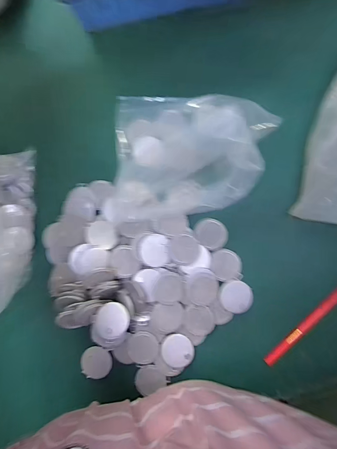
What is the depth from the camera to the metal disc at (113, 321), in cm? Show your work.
Edges: (111, 301), (111, 340)
Real size across the view: about 4.8 cm
Apparent size = 340 - 301 = 39 px
Focal length: about 280 px
Distance = focal length * real size / apparent size = 280 * 4.8 / 39 = 34.5 cm
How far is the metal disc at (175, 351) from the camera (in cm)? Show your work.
Edges: (177, 333), (177, 369)
Real size across the view: about 4.5 cm
Apparent size = 369 - 333 = 36 px
Distance = focal length * real size / apparent size = 280 * 4.5 / 36 = 35.0 cm
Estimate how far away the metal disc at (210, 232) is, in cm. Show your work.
Edges: (193, 234), (228, 234)
Real size across the view: about 4.6 cm
Apparent size = 228 - 193 = 35 px
Distance = focal length * real size / apparent size = 280 * 4.6 / 35 = 36.8 cm
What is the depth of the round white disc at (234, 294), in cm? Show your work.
Edges: (236, 279), (236, 314)
Real size across the view: about 4.4 cm
Apparent size = 314 - 279 = 35 px
Distance = focal length * real size / apparent size = 280 * 4.4 / 35 = 35.2 cm
